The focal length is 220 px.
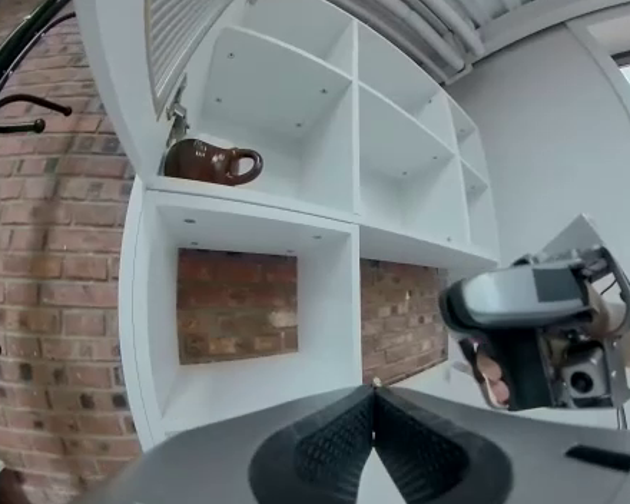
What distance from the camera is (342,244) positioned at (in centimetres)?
35.0

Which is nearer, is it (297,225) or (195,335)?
(297,225)

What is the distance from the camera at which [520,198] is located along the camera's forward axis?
2.517 ft

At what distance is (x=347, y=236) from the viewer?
1.118 feet

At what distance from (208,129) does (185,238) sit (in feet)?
1.000

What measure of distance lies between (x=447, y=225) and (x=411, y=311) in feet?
1.298

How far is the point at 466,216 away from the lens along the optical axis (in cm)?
54.1

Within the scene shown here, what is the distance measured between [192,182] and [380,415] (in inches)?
11.11

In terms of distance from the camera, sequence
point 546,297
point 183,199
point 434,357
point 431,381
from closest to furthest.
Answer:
point 546,297, point 183,199, point 431,381, point 434,357

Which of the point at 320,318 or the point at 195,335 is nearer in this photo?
the point at 320,318

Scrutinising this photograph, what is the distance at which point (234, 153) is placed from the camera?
283 millimetres

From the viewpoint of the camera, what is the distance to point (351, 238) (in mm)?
332

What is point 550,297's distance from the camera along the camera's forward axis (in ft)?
0.214

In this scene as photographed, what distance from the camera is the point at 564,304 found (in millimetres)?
61

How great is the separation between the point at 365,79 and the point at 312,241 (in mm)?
680

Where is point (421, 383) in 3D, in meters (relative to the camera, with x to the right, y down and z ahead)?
(0.375, 0.486, 0.638)

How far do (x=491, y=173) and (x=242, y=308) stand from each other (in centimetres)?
133.8

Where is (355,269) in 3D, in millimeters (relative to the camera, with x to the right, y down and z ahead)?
(61, 27, 324)

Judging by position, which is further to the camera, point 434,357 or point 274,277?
point 434,357

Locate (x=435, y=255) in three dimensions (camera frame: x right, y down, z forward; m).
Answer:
(0.349, 0.004, 0.564)

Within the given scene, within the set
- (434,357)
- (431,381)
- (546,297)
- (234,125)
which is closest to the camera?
(546,297)

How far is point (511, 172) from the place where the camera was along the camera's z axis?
817 mm
